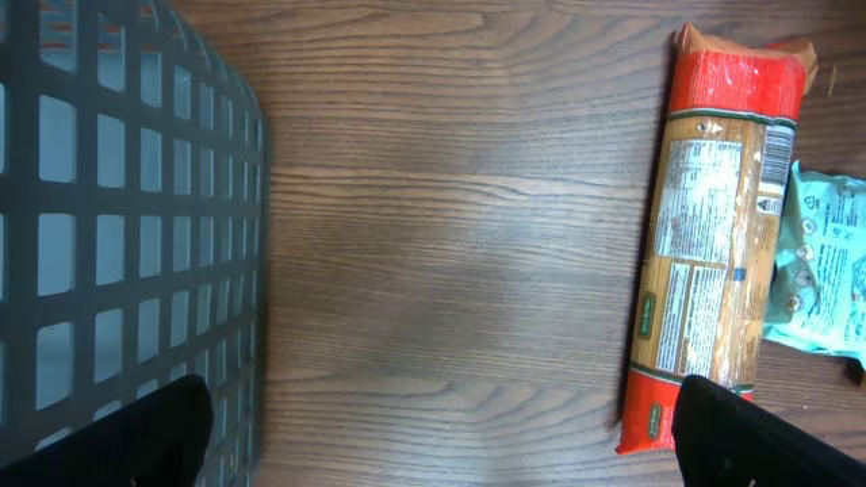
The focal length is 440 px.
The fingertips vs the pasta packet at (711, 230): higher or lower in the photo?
In the photo, the fingertips appear lower than the pasta packet at (711, 230).
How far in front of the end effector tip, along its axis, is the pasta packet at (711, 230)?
Only counting the approach direction, the pasta packet at (711, 230) is forward of the fingertip plane by 196 mm.
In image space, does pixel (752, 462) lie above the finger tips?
No.
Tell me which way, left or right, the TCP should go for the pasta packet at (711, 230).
To reach the pasta packet at (711, 230), the hand has to go right.
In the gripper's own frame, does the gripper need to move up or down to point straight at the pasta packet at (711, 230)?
For pointing at the pasta packet at (711, 230), the required vertical shift in the gripper frame is down.
